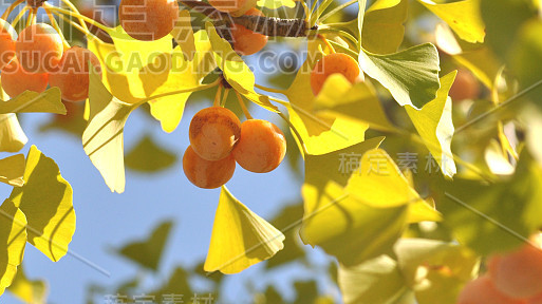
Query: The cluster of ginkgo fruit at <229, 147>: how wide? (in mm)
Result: 45 mm
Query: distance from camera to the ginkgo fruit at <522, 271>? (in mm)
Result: 339 mm
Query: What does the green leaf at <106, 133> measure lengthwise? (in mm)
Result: 52 mm
